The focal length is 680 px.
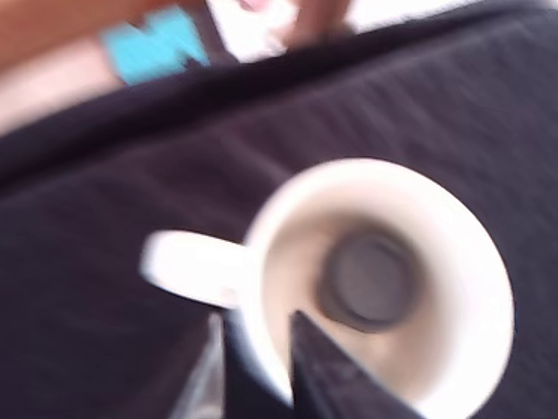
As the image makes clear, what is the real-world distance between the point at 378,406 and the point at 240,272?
126 millimetres

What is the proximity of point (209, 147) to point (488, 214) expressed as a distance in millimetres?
126

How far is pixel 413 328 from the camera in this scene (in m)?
0.241

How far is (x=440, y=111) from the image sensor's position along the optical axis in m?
0.316

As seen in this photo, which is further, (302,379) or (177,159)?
(177,159)

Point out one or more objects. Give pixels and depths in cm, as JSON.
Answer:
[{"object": "grey coffee capsule", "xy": [369, 278], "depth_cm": 24.0}, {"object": "cup", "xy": [486, 320], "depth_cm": 21.8}]

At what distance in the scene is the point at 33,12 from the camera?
30.0cm

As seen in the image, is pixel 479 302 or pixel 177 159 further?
pixel 177 159

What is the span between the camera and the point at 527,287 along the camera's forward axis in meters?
0.304

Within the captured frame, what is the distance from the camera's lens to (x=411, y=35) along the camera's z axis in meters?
0.337

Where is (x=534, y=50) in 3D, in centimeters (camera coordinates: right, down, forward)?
(12.2, -7.7, 33.5)

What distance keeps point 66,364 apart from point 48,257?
0.138ft

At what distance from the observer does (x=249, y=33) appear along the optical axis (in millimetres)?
946

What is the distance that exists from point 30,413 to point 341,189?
0.145 metres

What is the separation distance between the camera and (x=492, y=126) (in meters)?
0.320

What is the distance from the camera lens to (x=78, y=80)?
0.914m

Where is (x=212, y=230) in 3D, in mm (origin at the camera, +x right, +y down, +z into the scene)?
(-28, 9, 283)

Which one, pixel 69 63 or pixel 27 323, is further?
pixel 69 63
